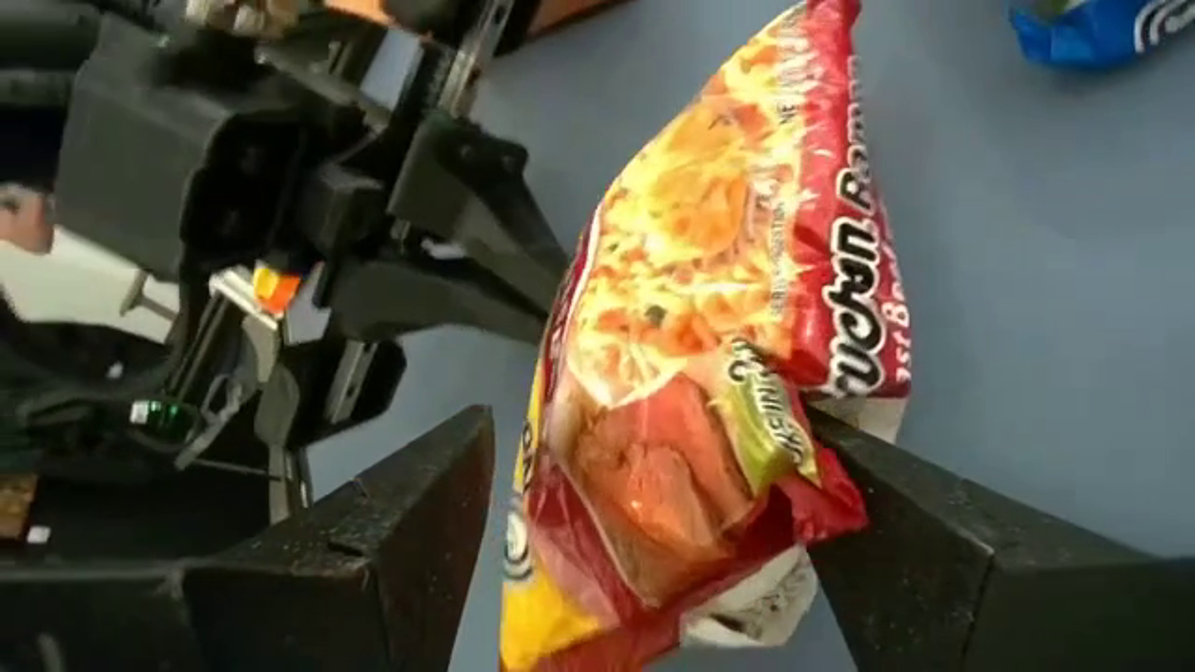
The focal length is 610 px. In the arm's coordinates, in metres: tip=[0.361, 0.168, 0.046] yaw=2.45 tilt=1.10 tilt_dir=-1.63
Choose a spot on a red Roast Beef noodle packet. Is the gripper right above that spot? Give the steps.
Red Roast Beef noodle packet: at (710, 357)
Going straight down, the gripper lands at: (651, 436)
Gap right in the image ≈ 0.018 m
Gap up in the image ≈ 0.007 m
Image right, in the arm's axes = (cos(yaw), sin(yaw)) = (cos(2.45), sin(2.45)) = (-0.770, 0.638)
Image up, in the arm's axes = (-sin(yaw), cos(yaw)) = (-0.638, -0.770)
Move = gap right * image right + gap up * image up = 0.018 * (-0.770, 0.638) + 0.007 * (-0.638, -0.770) = (-0.018, 0.006) m
New position = tip + move = (0.361, 0.168) + (-0.018, 0.006) = (0.343, 0.174) m
Length of the move = sqrt((-0.018)^2 + 0.006^2) = 0.019 m
Lined up (within 0.02 m)? 0.019 < 0.02, so yes
